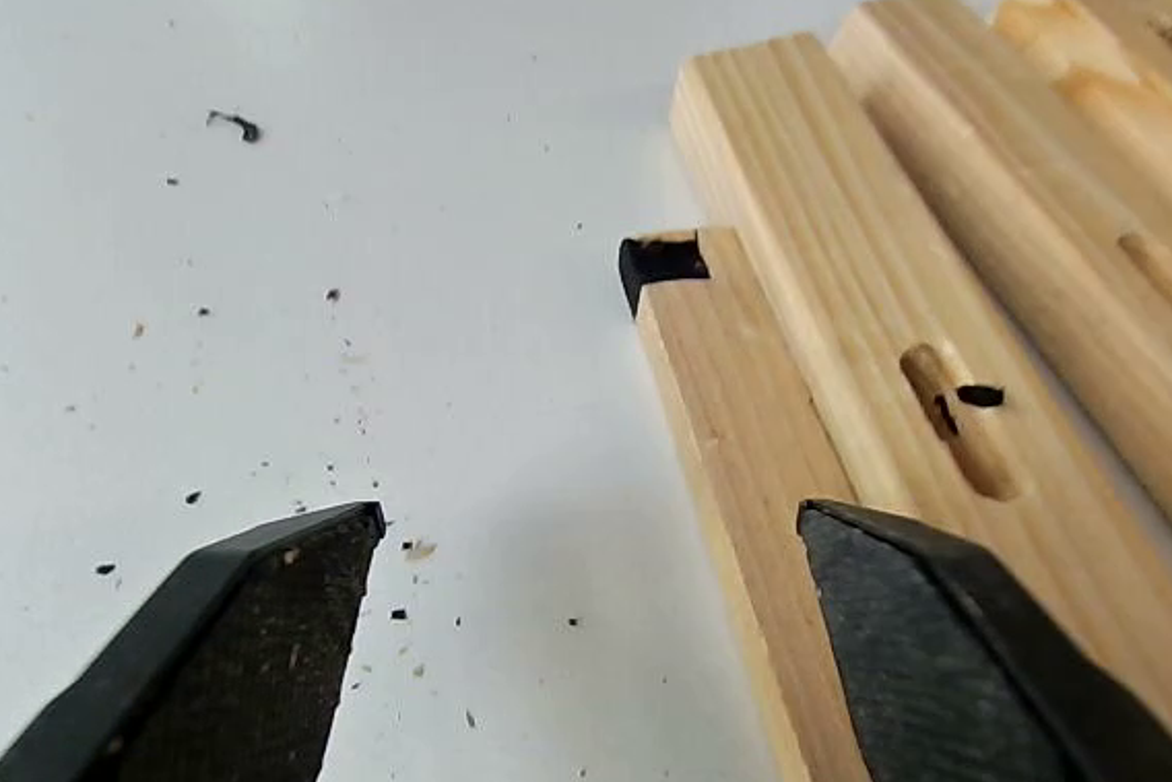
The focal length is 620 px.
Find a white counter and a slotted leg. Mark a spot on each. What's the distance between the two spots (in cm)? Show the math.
White counter: pixel (203, 314), depth ≈ 14.1 cm
Slotted leg: pixel (923, 331), depth ≈ 12.5 cm
Difference across the image ≈ 15.3 cm
Depth difference = 14.1 - 12.5 = 1.6 cm
Total distance = sqrt(difference across the image^2 + depth difference^2) = sqrt(15.3^2 + 1.6^2) = 15.4 cm
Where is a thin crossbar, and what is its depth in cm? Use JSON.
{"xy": [752, 516], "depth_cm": 11.6}
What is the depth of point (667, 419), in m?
0.133
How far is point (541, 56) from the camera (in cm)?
18.2
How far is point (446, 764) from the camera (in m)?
0.104
